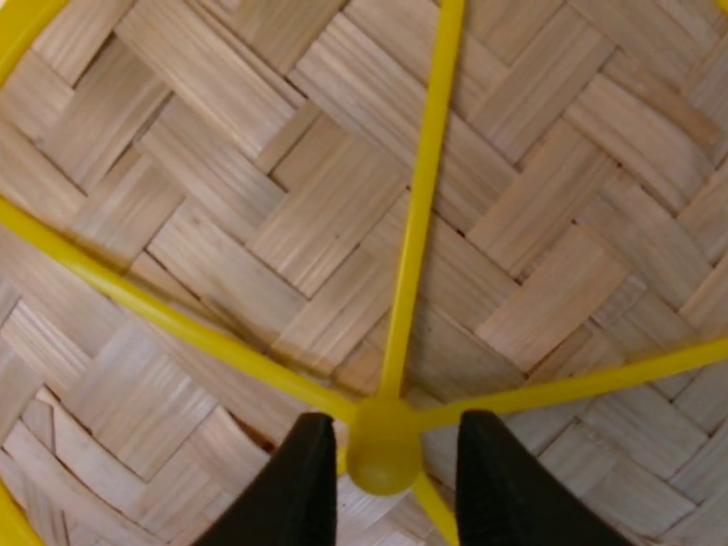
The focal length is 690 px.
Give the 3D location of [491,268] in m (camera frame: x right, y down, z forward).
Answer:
(0.023, -0.001, 0.125)

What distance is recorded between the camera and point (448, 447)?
5.54 inches

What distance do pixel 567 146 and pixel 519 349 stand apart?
0.04 metres

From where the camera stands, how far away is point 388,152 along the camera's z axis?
0.394 feet

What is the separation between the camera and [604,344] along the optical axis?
5.26 inches

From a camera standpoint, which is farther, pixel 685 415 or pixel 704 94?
pixel 685 415

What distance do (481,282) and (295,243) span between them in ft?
0.12

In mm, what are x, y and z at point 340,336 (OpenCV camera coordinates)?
(-4, 12, 132)

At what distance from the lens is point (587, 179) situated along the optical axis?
4.69 inches

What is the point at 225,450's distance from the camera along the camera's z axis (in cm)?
14.0

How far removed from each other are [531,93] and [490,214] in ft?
0.07

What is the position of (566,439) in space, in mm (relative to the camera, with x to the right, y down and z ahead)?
(41, 34, 141)

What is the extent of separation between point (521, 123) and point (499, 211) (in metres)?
0.01

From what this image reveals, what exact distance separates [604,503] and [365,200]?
0.277 feet

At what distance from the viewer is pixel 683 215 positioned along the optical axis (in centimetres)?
12.5

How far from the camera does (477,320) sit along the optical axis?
0.13 meters

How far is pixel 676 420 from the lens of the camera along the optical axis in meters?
0.14

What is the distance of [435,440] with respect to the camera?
5.51 inches

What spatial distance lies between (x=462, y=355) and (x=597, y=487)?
1.74 inches

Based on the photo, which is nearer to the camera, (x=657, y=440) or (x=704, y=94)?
(x=704, y=94)
